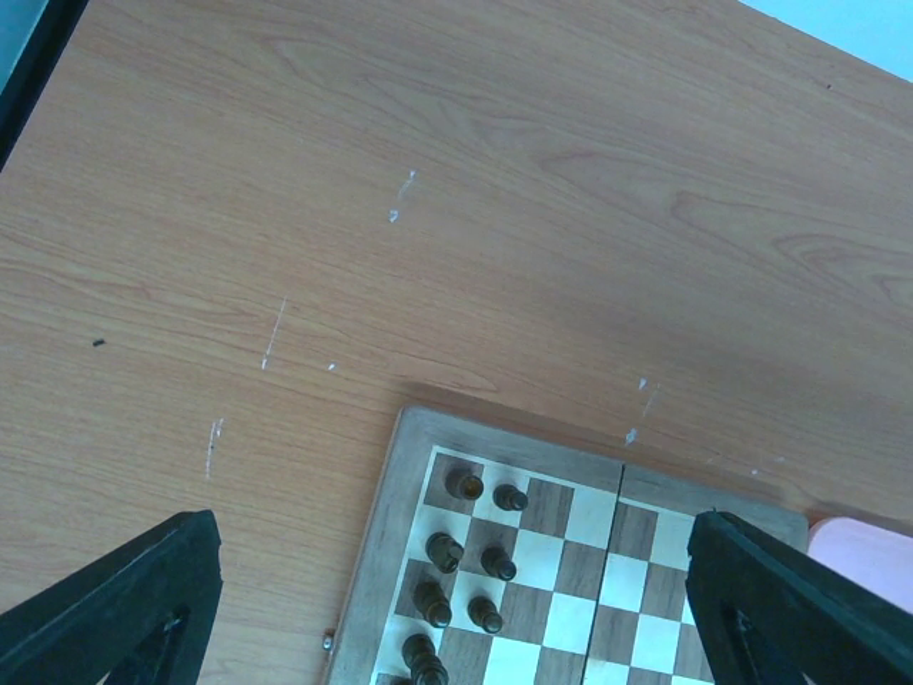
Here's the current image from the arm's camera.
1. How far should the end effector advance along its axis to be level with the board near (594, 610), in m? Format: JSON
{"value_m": 0.163}
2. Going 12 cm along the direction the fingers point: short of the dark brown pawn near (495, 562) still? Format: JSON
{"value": true}
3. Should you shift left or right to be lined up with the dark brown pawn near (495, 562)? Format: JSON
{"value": "right"}
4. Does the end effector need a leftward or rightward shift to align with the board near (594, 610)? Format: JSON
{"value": "right"}
